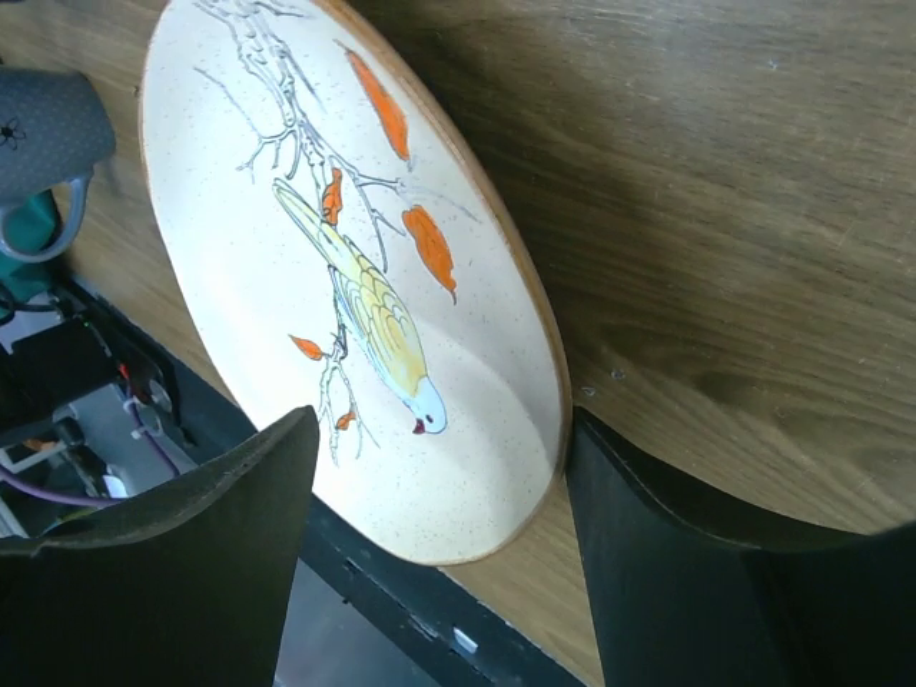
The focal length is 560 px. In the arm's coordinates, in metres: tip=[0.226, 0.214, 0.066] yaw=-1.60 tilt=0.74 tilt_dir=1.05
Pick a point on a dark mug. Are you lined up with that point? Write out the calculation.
Dark mug: at (55, 128)
Where the gripper would land if lowered straight down: (488, 382)
Gap right in the picture: about -0.272 m
Gap up in the picture: about 0.044 m
Picture right, in the arm's axes = (cos(yaw), sin(yaw)) = (cos(-1.60), sin(-1.60)) = (-0.029, -1.000)
Picture up, in the arm's axes = (-sin(yaw), cos(yaw)) = (1.000, -0.029)
Move = gap right * picture right + gap up * picture up = -0.272 * (-0.029, -1.000) + 0.044 * (1.000, -0.029) = (0.052, 0.271) m
Goal = tip + move = (0.226, 0.214) + (0.052, 0.271) = (0.278, 0.485) m
Length of the move = sqrt(0.052^2 + 0.271^2) = 0.276 m
Lined up (within 0.02 m)? 0.276 >= 0.02, so no
